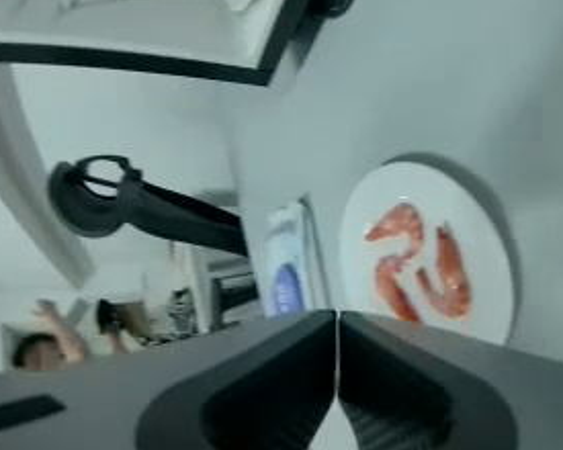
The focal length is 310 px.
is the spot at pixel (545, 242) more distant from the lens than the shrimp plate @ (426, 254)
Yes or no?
No.
